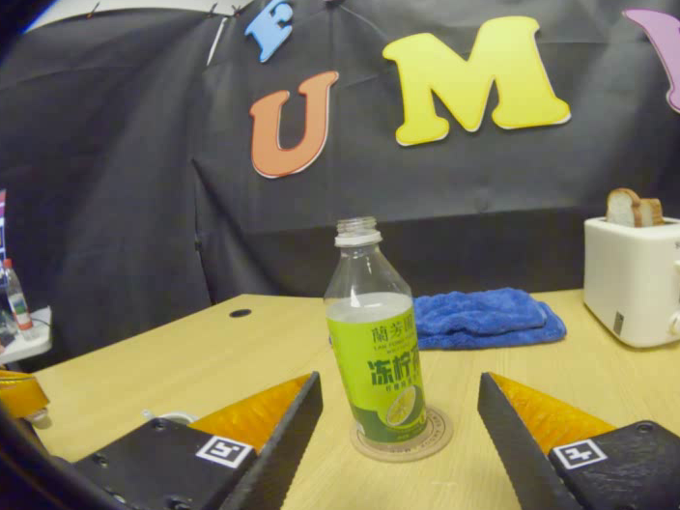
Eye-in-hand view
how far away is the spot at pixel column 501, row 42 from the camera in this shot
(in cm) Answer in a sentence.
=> The camera is separated from the spot at pixel column 501, row 42 by 43.3 cm.
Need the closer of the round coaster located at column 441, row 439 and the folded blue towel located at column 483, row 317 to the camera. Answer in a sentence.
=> Of the round coaster located at column 441, row 439 and the folded blue towel located at column 483, row 317, the shallower in depth is the round coaster.
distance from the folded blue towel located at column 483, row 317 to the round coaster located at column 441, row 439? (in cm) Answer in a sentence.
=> The real-world distance between the folded blue towel located at column 483, row 317 and the round coaster located at column 441, row 439 is approximately 23.0 cm.
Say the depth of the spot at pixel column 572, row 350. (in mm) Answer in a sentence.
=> Relative to the camera, the spot at pixel column 572, row 350 sits at a depth of 294 mm.
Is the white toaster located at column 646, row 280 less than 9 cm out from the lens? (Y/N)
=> N
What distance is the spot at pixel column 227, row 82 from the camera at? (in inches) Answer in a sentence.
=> The range from the camera to the spot at pixel column 227, row 82 is 37.7 in.
